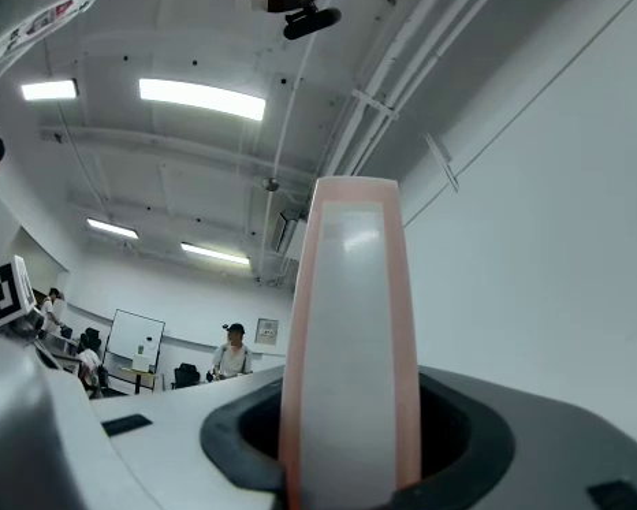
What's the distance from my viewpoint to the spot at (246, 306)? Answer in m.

Approx. 4.76m

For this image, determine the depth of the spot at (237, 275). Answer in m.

Approx. 4.98m

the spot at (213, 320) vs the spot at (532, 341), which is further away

The spot at (213, 320)

